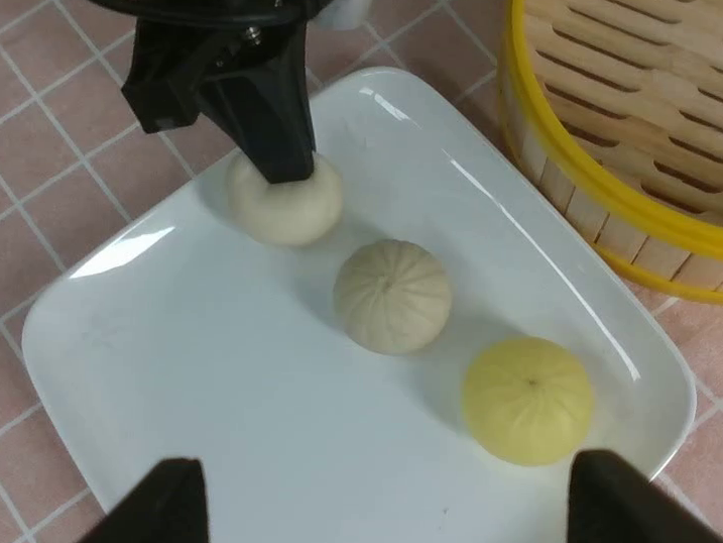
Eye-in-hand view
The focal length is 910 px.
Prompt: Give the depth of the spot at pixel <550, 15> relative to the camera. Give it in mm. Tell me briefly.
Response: Measured from the camera, the spot at pixel <550, 15> is 455 mm away.

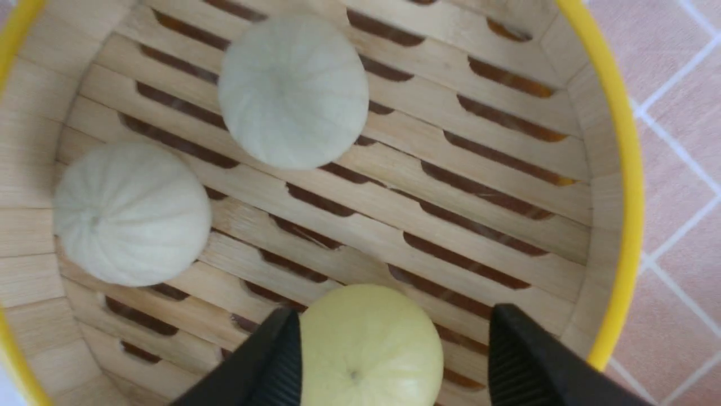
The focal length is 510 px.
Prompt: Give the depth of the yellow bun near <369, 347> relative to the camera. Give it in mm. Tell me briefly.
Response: Measured from the camera, the yellow bun near <369, 347> is 169 mm away.

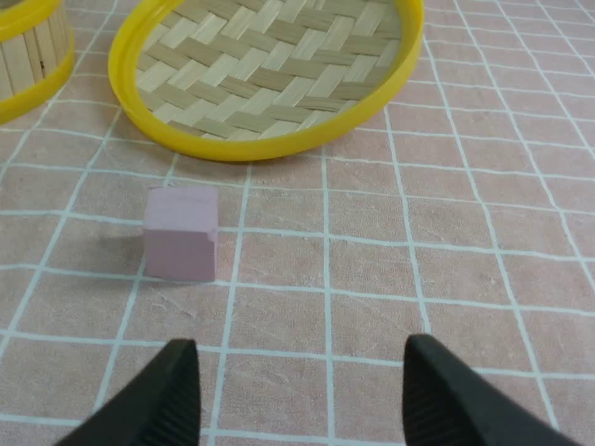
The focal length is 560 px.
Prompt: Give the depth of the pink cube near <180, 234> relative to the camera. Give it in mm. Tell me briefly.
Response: Measured from the camera, the pink cube near <180, 234> is 263 mm away.

